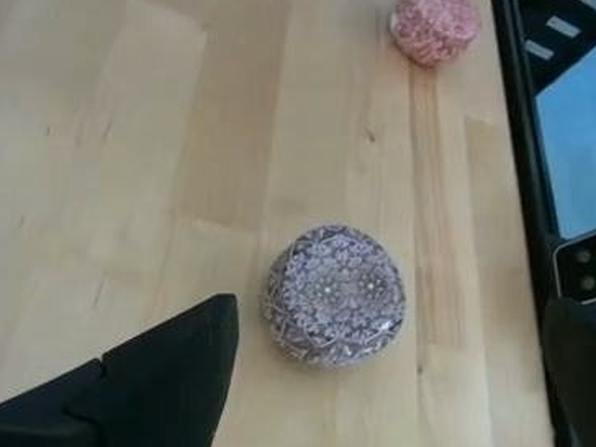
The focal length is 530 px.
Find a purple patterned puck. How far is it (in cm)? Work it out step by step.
Pixel: (333, 295)
Opposite edges: (285, 349), (383, 250)
Span in pixels = √((383 - 285)² + (349 - 250)²) = 139 px
Physical span ≈ 6.5 cm
Depth = focal length × physical span / span in pixels = 530 × 6.5 / 139 = 24.8 cm
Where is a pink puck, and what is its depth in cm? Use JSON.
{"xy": [436, 18], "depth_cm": 36.6}
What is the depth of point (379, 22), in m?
0.400
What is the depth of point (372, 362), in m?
0.276
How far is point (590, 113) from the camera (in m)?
2.135
